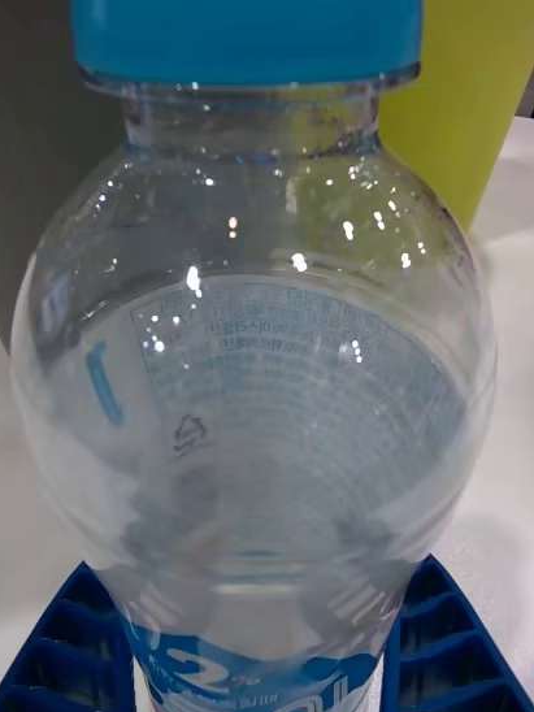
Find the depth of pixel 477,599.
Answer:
approx. 0.204 m
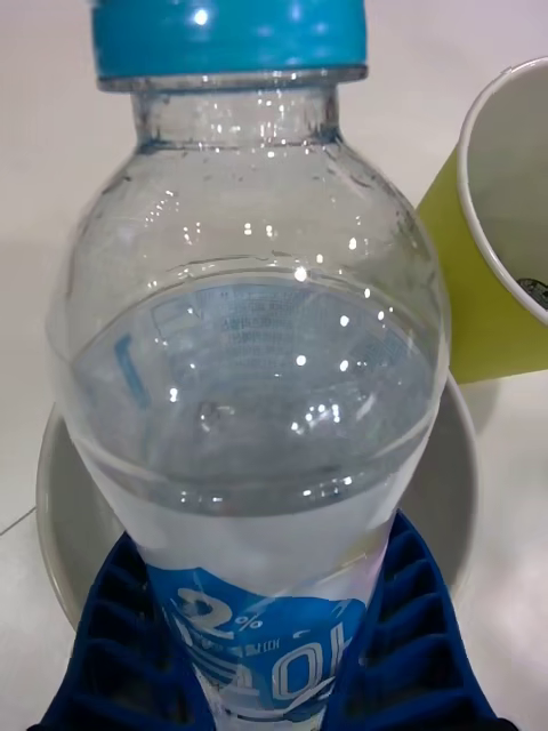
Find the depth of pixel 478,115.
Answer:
approx. 0.280 m
